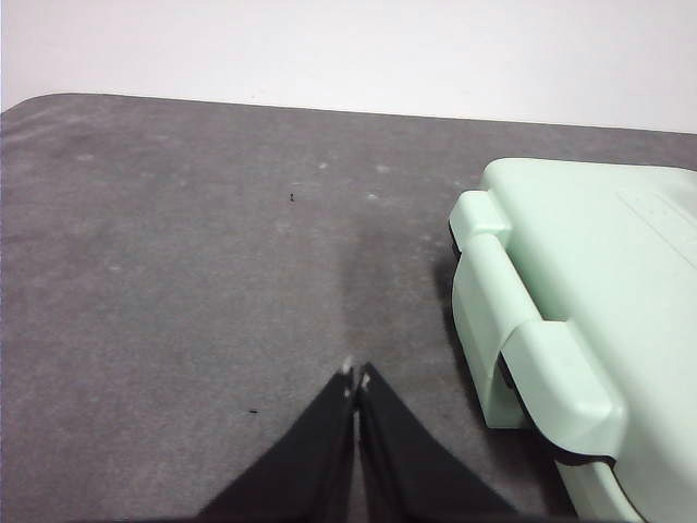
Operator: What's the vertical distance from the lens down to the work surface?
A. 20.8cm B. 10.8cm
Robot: A
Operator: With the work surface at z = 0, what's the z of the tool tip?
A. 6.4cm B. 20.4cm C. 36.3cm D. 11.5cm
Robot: D
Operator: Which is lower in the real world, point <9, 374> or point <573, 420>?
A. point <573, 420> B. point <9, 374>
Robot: B
